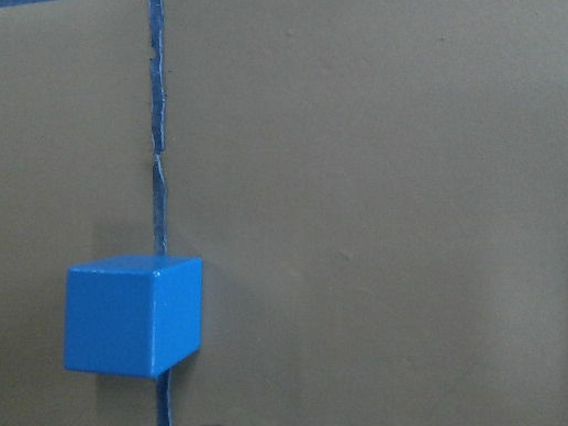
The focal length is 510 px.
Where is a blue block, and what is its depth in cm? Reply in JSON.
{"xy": [133, 305], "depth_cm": 23.9}
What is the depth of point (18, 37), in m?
0.316
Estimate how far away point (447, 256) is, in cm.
26.3
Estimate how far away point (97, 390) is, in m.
0.295
